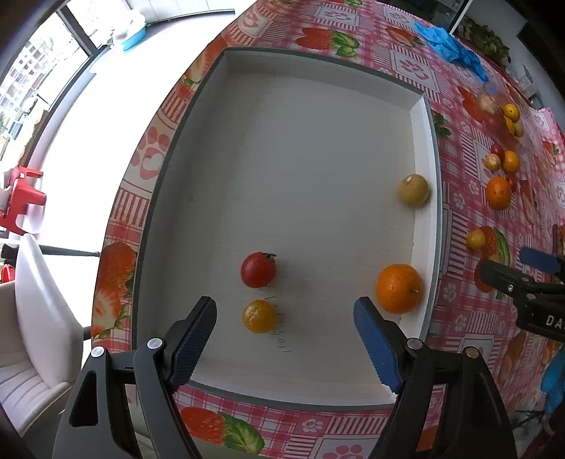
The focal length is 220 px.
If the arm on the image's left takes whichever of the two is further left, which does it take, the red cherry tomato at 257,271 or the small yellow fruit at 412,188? The red cherry tomato
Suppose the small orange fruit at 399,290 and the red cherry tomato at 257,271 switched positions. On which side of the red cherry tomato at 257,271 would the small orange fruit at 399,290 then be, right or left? Left
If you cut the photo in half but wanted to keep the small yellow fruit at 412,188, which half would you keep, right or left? Right
